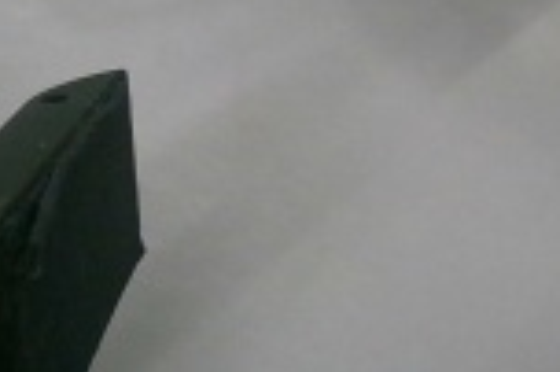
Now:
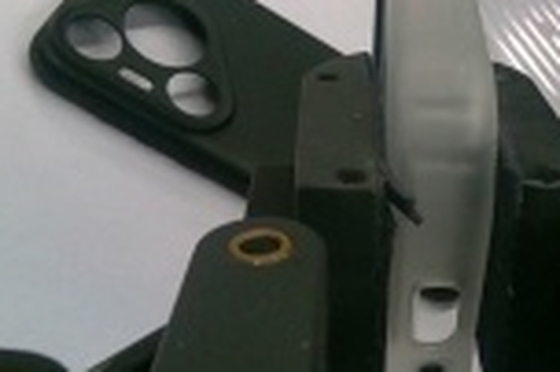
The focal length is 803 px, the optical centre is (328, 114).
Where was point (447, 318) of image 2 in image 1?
moved
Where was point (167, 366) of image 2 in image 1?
on the gripper
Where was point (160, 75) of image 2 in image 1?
out of view
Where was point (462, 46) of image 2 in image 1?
moved
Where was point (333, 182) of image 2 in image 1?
on the gripper
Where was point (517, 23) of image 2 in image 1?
out of view
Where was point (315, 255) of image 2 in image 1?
on the gripper
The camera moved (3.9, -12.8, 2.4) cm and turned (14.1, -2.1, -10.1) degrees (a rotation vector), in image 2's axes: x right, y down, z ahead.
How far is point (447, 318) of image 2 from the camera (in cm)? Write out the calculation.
Same point in image 1: it moved, so can't triangulate
Depth by eye ~ 9.1 cm
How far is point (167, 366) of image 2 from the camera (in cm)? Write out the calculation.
Same point in image 1: it moves with the camera, so can't triangulate
Depth by eye ~ 5.9 cm
